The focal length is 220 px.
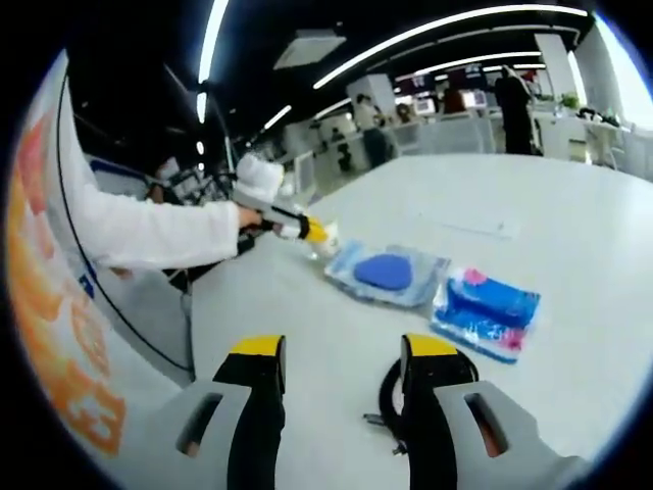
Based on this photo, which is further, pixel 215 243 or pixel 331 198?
pixel 331 198

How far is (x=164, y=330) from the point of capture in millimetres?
331

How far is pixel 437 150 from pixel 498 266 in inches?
35.94

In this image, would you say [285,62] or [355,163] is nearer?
[285,62]

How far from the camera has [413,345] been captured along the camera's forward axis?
89 mm

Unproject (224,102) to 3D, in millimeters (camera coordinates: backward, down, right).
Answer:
(-3377, -2842, -2353)

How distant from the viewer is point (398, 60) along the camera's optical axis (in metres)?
3.014

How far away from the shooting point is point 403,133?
2428 millimetres

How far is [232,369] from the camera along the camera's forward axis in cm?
6.9

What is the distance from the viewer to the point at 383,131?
129.21 inches

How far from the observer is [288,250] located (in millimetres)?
581

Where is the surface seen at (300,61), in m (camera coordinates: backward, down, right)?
(-2.584, -2.871, -0.609)

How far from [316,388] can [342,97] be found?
4987mm

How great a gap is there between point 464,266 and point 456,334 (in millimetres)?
128

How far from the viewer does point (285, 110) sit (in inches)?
168.52

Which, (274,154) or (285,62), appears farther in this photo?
(274,154)

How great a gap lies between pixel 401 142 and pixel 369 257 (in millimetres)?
2611
